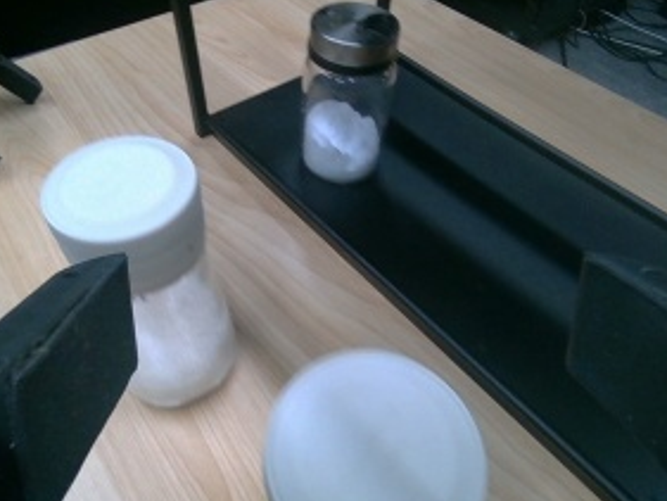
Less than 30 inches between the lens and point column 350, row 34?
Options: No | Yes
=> Yes
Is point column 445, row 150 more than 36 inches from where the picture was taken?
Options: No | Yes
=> No
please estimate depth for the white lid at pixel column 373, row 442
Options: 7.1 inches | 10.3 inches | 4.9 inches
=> 4.9 inches
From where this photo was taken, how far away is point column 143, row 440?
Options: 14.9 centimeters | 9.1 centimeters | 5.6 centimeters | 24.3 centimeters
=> 24.3 centimeters
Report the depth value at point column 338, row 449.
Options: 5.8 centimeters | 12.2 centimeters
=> 12.2 centimeters
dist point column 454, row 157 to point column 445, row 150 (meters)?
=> 0.010 meters
